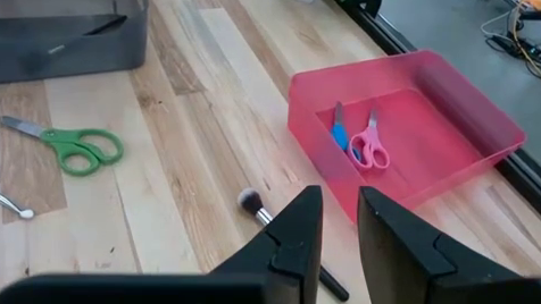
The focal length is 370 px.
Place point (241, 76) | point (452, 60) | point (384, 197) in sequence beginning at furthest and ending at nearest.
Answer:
1. point (452, 60)
2. point (241, 76)
3. point (384, 197)

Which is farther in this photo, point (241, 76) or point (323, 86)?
point (241, 76)

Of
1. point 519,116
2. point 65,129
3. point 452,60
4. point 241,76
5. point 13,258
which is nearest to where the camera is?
point 13,258

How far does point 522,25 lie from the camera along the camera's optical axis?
113.05 inches

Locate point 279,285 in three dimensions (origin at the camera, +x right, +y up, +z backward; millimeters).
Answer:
(1, -14, -39)

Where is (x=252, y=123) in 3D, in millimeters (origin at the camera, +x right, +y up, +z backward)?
(-20, 36, -459)

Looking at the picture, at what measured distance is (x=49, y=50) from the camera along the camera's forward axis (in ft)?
1.374

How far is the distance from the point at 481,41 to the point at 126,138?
117.01 inches

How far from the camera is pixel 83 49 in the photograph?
1.419ft

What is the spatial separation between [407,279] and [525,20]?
11.932ft

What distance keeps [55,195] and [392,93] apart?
1.451ft

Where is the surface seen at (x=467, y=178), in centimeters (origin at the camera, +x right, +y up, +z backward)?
(24.3, -3.3, -43.4)

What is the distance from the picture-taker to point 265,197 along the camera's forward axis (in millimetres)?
394

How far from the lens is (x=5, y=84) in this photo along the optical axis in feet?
1.411

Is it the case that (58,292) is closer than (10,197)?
Yes

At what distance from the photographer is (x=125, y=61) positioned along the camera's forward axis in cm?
46.8

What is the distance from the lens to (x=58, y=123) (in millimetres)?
409

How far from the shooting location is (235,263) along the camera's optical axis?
64 millimetres

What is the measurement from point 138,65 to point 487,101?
0.460m

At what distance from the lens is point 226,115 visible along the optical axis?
45.9cm

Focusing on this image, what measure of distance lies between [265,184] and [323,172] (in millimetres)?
67

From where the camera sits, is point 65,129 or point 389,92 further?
point 389,92

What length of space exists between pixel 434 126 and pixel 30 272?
48.8cm
